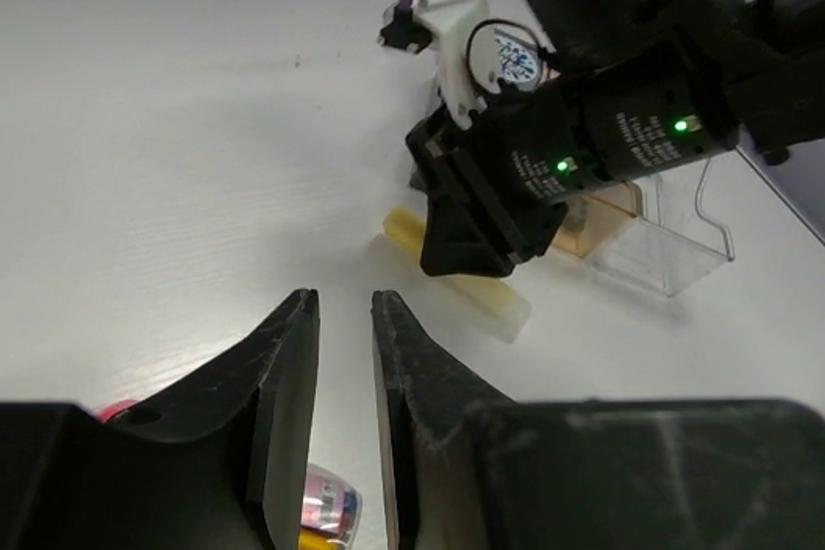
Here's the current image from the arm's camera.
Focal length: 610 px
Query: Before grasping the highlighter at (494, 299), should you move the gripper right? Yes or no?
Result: yes
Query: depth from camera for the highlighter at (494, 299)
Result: 0.43 m
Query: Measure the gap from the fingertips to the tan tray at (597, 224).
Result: 0.35 m
